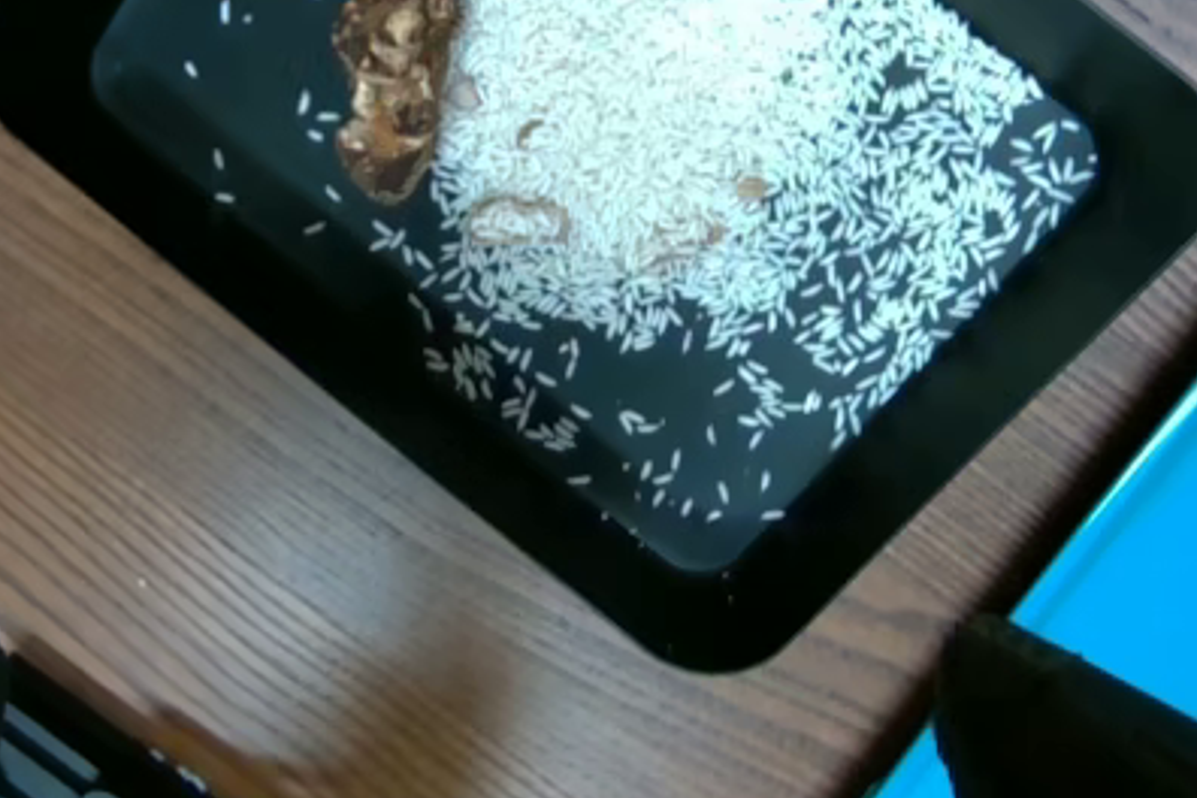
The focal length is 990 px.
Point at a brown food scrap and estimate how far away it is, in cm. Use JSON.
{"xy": [400, 16], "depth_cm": 25.3}
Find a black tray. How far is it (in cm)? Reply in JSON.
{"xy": [717, 593], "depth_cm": 28.6}
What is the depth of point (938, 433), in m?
0.255
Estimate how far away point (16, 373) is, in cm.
32.5
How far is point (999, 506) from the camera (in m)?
0.276
